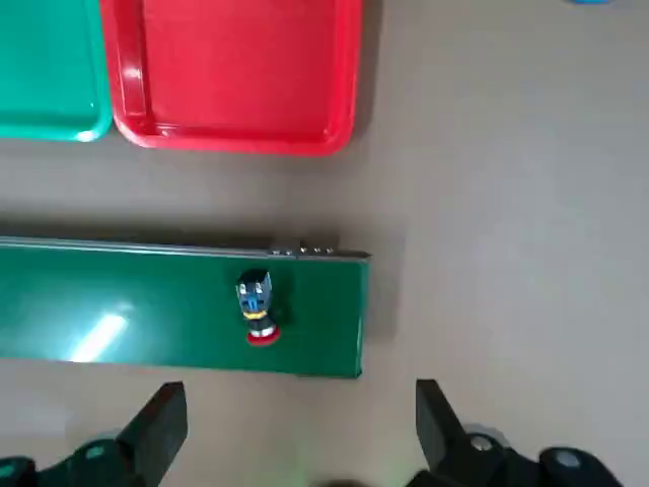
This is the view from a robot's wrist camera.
How far would my fingertips travel in a straight line to get to the conveyor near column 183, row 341? In m, please. -> 0.369 m
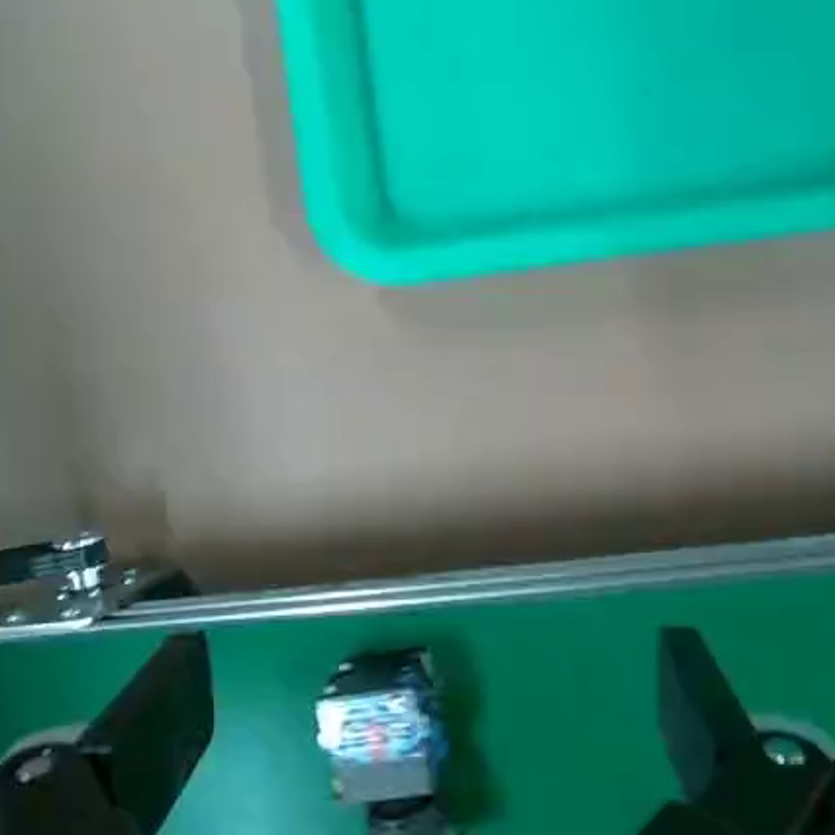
How far would my fingertips travel in a straight line to get to the green tray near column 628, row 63? In m, please. -> 0.252 m
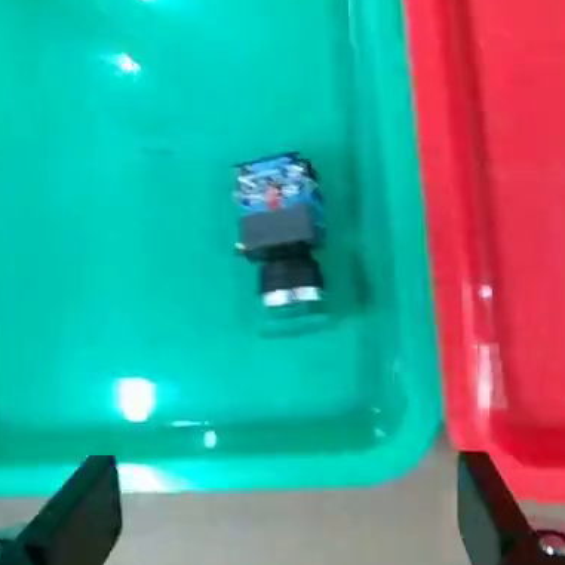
How far would my fingertips travel in a straight line to get to the green tray near column 73, row 254? In m, please. -> 0.197 m
